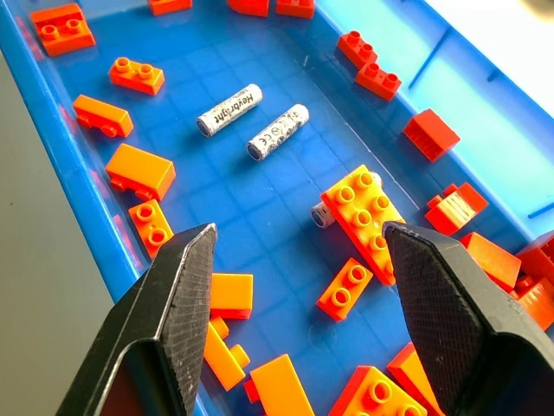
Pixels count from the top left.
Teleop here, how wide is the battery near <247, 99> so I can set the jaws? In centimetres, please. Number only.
1.3
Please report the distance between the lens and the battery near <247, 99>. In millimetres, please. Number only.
222
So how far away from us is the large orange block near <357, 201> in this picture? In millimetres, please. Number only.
185
